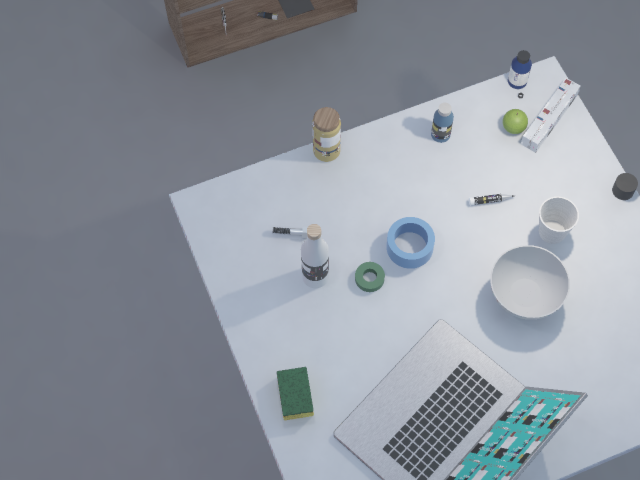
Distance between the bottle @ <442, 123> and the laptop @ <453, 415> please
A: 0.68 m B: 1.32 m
A
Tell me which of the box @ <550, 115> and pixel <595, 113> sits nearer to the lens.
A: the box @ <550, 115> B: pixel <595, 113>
A
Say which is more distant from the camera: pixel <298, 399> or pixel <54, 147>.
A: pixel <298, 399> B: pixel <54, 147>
B
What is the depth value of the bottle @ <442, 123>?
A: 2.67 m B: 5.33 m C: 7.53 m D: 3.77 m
A
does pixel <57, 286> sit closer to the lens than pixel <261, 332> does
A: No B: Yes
A
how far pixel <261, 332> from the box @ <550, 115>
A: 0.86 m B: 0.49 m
A
